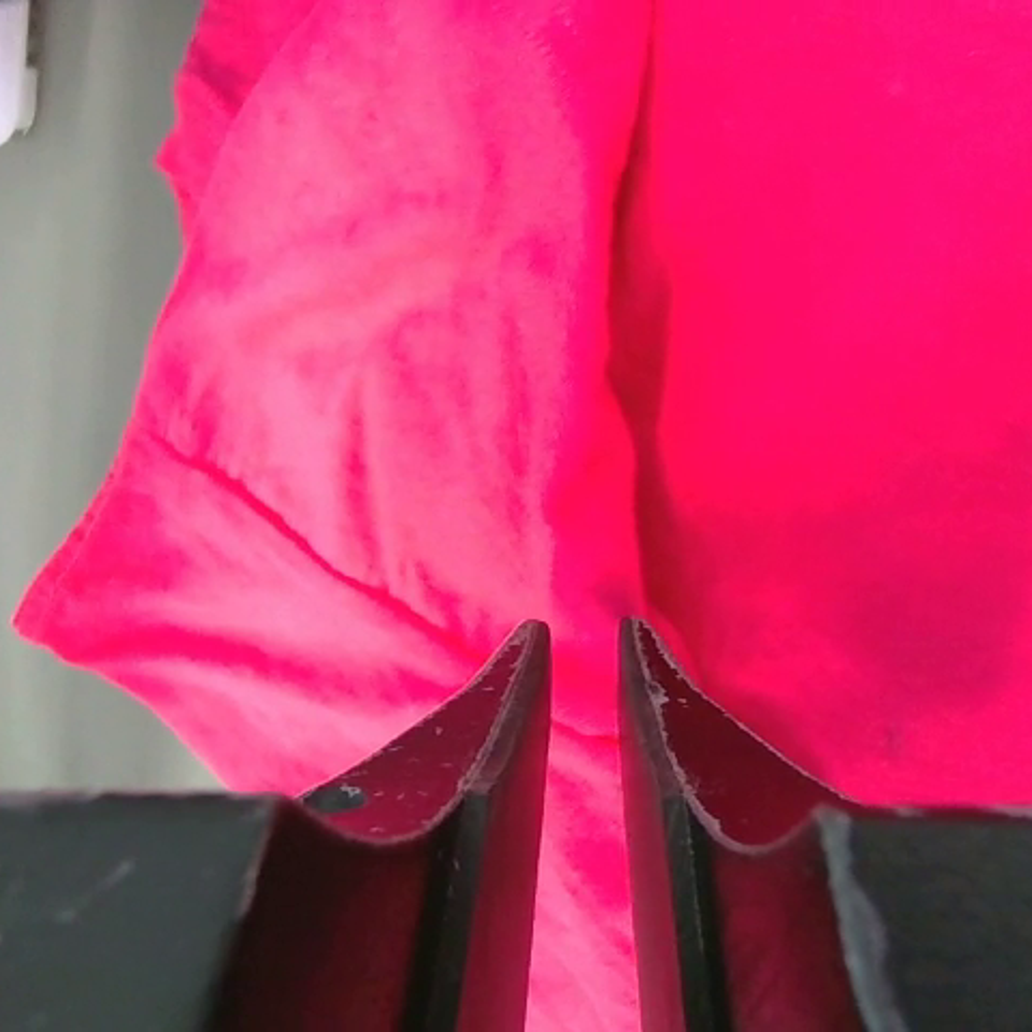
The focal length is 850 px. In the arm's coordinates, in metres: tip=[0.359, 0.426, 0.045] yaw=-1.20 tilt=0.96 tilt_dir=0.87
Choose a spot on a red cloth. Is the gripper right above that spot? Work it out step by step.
Red cloth: pixel (835, 338)
Going straight down, the gripper lands at: (639, 621)
Offset right in the picture ≈ 0.037 m
Offset up in the picture ≈ 0.052 m
Picture right, in the arm's axes = (cos(yaw), sin(yaw)) = (cos(-1.20), sin(-1.20)) = (0.362, -0.932)
Picture up, in the arm's axes = (-sin(yaw), cos(yaw)) = (0.932, 0.362)
Move = offset right * picture right + offset up * picture up = 0.037 * (0.362, -0.932) + 0.052 * (0.932, 0.362) = (0.062, -0.016) m
Goal = tip + move = (0.359, 0.426) + (0.062, -0.016) = (0.421, 0.410) m
Length of the move = sqrt(0.062^2 + (-0.016)^2) = 0.064 m
Lined up (within 0.02 m)? 0.064 >= 0.02, so no
